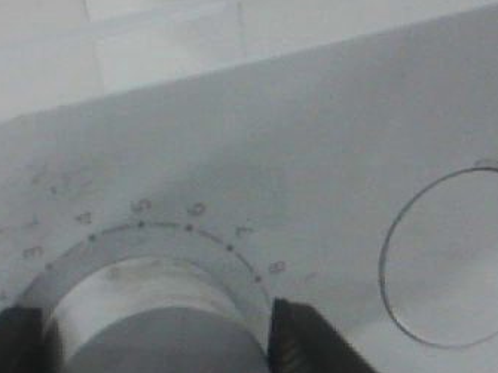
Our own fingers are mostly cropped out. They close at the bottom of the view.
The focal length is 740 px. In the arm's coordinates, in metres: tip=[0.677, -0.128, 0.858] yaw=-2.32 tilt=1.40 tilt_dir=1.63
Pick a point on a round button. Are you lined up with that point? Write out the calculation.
Round button: at (467, 251)
Where the gripper would land if lowered vertically: (153, 363)
Offset right in the image ≈ -0.009 m, ignoring height (the point only appears right of the landing spot because of the viewpoint)
Offset up in the image ≈ -0.014 m, ignoring height (the point only appears above the landing spot because of the viewpoint)
Image right, in the arm's axes = (cos(yaw), sin(yaw)) = (cos(-2.32), sin(-2.32)) = (-0.681, -0.732)
Image up, in the arm's axes = (-sin(yaw), cos(yaw)) = (0.732, -0.681)
Move = offset right × image right + offset up × image up = -0.009 × (-0.681, -0.732) + (-0.014) × (0.732, -0.681) = (-0.004, 0.016) m
Goal = tip + move = (0.677, -0.128) + (-0.004, 0.016) = (0.673, -0.112) m
Distance to move = √((-0.004)² + 0.016²) = 0.016 m
Lined up (within 0.02 m)? 0.016 < 0.02, so yes
